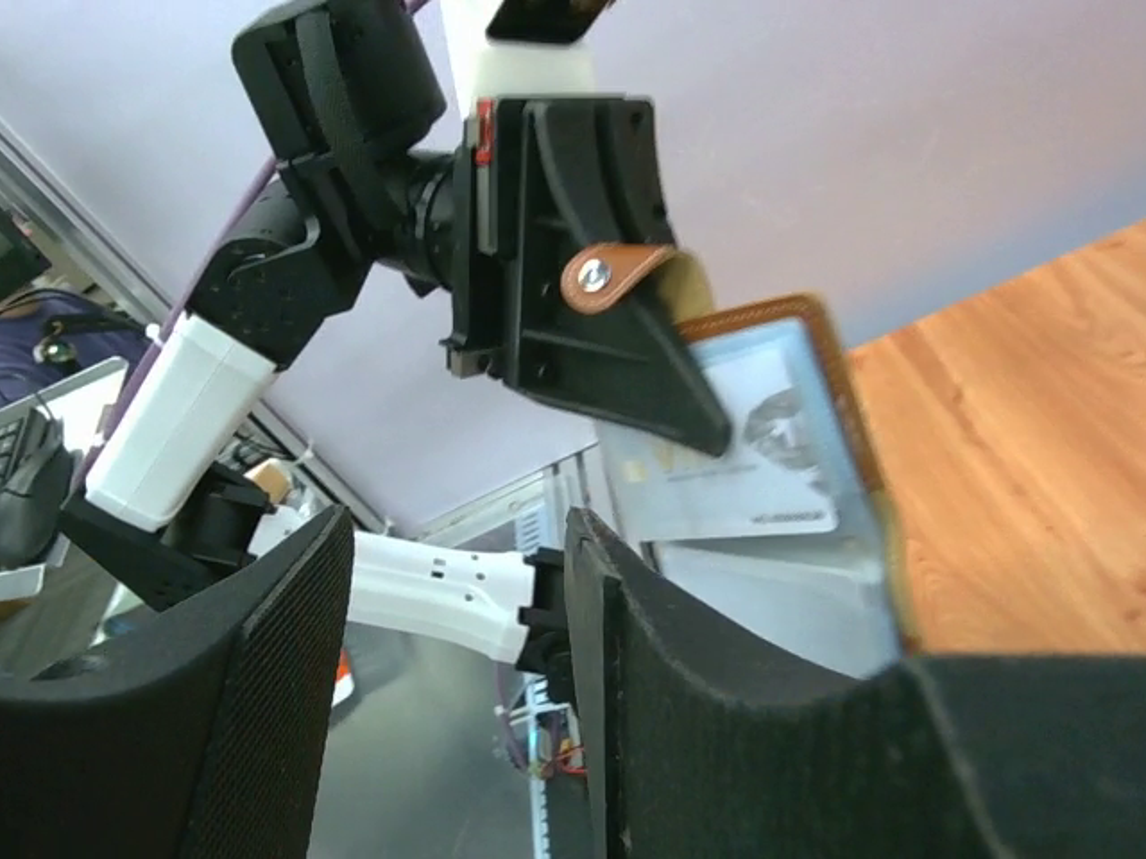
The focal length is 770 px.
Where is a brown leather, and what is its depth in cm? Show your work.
Pixel: (638, 260)
Edges: (563, 279), (708, 285)
Span in pixels = √((708 − 563)² + (285 − 279)²) = 145 px
Real span ≈ 4.7 cm
Distance = focal length × real span ÷ span in pixels = 770 × 4.7 ÷ 145 = 25.0 cm
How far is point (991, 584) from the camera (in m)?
0.515
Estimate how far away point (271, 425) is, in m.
0.810
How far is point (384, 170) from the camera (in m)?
0.317
